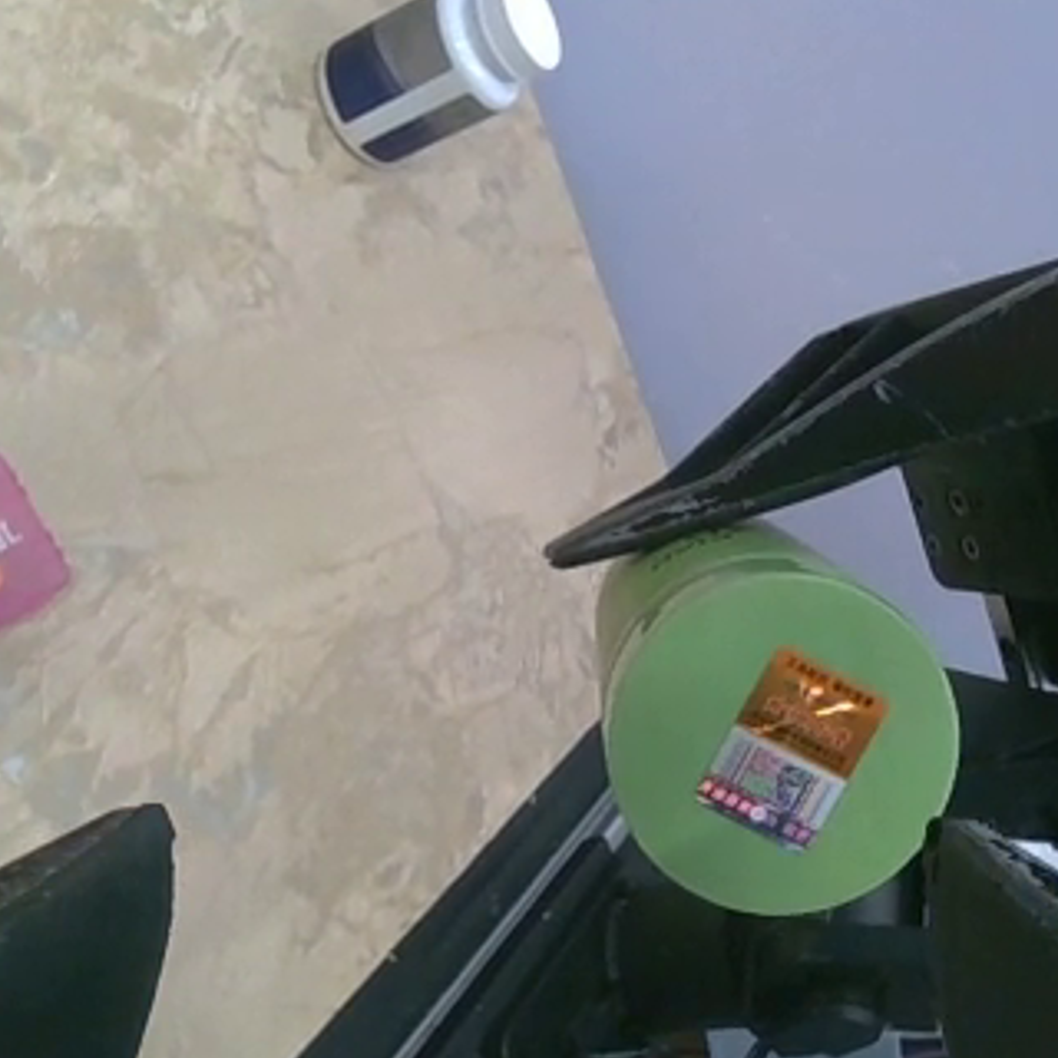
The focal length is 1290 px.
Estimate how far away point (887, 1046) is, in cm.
80.2
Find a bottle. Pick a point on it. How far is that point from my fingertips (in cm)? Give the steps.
Where the fingertips would meet: pixel (541, 841), depth ~ 14.8 cm
Bottle: pixel (454, 54), depth ~ 47.5 cm
Ahead = object depth - fingertip depth = 47.5 - 14.8 = 32.7 cm
Right of the fingertips ~ -5.1 cm
Down from the fingertips ~ -23.7 cm
Distance = sqrt(ahead**2 + right**2 + down**2) = sqrt(32.7**2 + (-5.1)**2 + (-23.7)**2) = 40.7 cm
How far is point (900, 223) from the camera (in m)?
0.671
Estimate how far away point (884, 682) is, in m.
0.177
